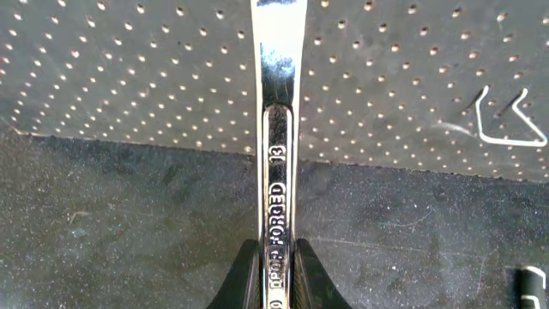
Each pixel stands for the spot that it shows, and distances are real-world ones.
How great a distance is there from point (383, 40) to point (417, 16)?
0.023m

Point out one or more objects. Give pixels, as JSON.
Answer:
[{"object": "wrench", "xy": [280, 129]}]

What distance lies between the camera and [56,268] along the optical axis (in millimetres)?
251

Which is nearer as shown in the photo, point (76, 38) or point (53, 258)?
point (76, 38)

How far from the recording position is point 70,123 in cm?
29.3

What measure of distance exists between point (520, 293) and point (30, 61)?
46.8cm

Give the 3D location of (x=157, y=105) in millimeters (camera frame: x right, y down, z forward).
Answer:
(-103, -47, 257)

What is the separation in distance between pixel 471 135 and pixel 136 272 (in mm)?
326

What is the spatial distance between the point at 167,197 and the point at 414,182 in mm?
261

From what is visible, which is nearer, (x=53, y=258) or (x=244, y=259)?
(x=244, y=259)

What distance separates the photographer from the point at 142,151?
309mm

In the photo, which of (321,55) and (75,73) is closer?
(321,55)

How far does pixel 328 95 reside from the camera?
227 millimetres

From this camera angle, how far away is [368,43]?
0.185 metres

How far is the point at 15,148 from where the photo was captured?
0.309 meters

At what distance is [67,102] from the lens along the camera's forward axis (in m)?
0.266

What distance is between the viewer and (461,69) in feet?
0.635

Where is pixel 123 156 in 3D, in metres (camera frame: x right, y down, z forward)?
(-0.160, 0.001, 0.306)
